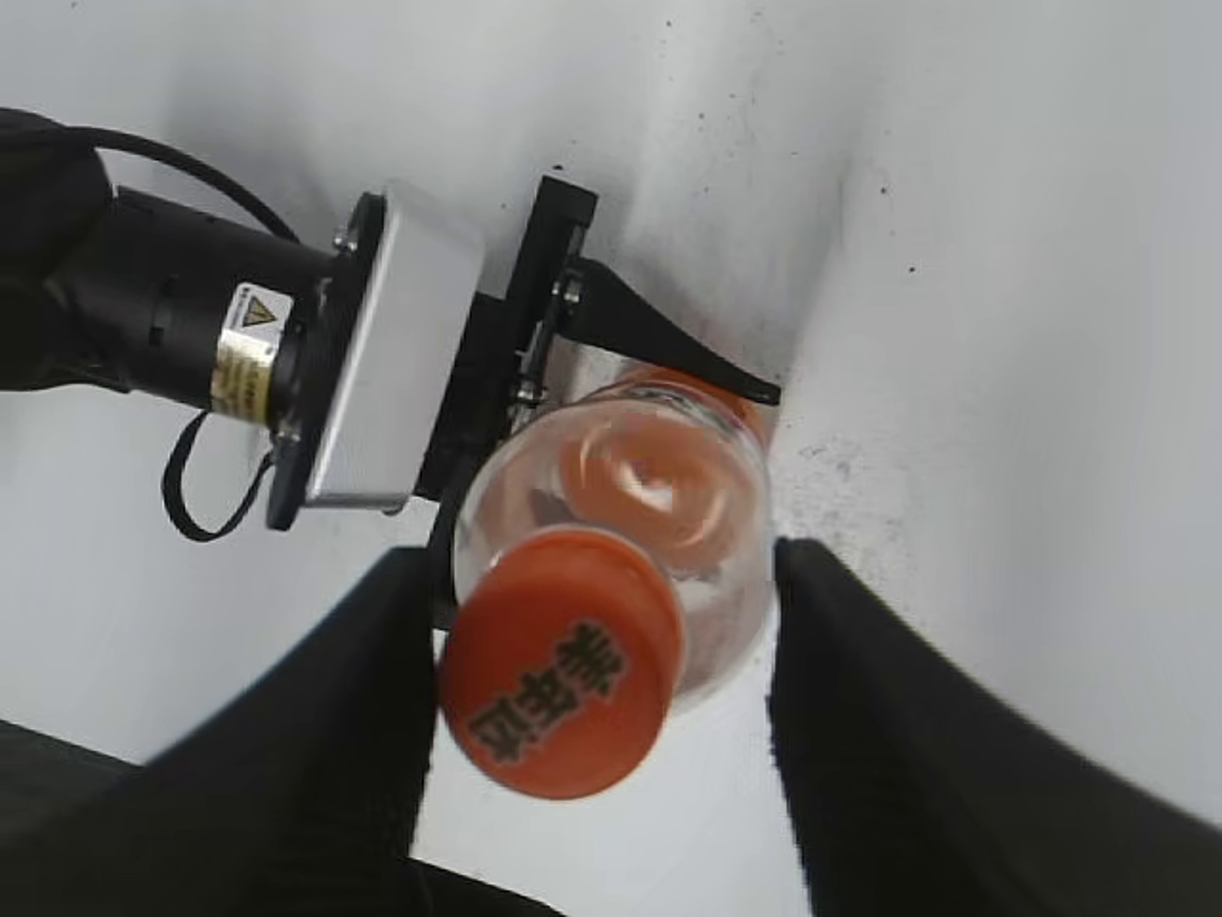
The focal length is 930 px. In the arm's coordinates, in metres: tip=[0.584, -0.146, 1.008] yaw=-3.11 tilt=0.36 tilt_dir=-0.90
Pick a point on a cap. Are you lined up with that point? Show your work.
Cap: at (562, 663)
Where the gripper would land: (606, 619)
Offset right in the image ≈ -0.004 m
Offset up in the image ≈ -0.004 m
Image right, in the arm's axes = (cos(yaw), sin(yaw)) = (cos(-3.11), sin(-3.11)) = (-1.000, -0.032)
Image up, in the arm's axes = (-sin(yaw), cos(yaw)) = (0.032, -1.000)
Move = offset right × image right + offset up × image up = -0.004 × (-1.000, -0.032) + (-0.004) × (0.032, -1.000) = (0.004, 0.004) m
Target = tip + move = (0.584, -0.146) + (0.004, 0.004) = (0.588, -0.142) m
Distance to move = √(0.004² + 0.004²) = 0.006 m
Lined up (within 0.02 m)? 0.006 < 0.02, so yes
